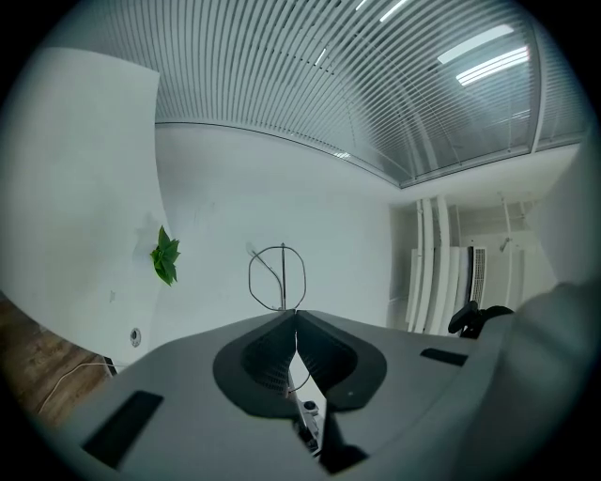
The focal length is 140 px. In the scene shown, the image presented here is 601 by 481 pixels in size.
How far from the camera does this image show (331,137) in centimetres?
61.2

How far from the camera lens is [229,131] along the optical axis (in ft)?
1.62

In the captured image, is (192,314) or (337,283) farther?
(337,283)

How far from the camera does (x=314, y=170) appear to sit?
32.87 inches

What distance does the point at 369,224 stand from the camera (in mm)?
1194

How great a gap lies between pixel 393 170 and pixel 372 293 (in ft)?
3.39

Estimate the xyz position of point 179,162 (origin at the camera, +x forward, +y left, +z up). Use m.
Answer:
(0.564, 0.649, 0.423)

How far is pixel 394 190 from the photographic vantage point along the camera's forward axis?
1.02 m

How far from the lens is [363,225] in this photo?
1159 millimetres

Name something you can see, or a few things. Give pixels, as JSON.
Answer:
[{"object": "glasses", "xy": [283, 277]}]

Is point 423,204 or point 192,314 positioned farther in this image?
point 423,204

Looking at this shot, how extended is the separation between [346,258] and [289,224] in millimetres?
519

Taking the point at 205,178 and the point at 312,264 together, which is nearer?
the point at 205,178

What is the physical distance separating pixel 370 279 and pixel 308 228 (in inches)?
29.20

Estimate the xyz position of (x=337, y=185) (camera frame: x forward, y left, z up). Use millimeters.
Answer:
(1036, -283, 427)

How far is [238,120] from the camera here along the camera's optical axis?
0.47 meters

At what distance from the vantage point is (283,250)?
33.38 inches

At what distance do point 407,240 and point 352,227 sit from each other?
3.167ft
